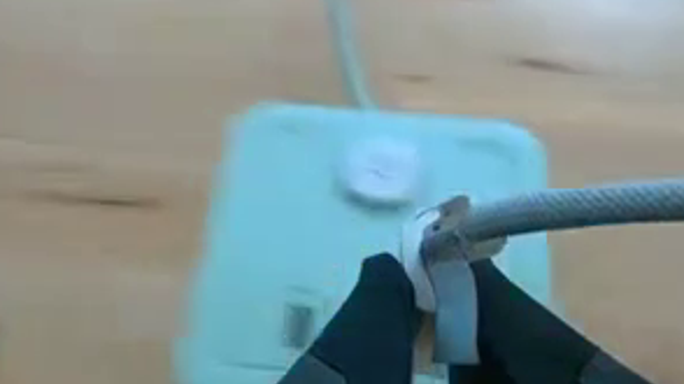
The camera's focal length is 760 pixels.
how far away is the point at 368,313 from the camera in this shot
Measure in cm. The range from the camera to the point at 368,313 is 8.4 cm.
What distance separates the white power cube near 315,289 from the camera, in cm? From the lens, the white power cube near 315,289 is about 14.1 cm away.
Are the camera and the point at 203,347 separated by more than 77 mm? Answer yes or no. yes
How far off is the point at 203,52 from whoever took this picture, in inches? The point at 203,52 is at a depth of 11.1 in.
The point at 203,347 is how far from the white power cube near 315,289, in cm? The white power cube near 315,289 and the point at 203,347 are 2.2 cm apart.
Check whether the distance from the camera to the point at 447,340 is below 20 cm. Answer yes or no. yes
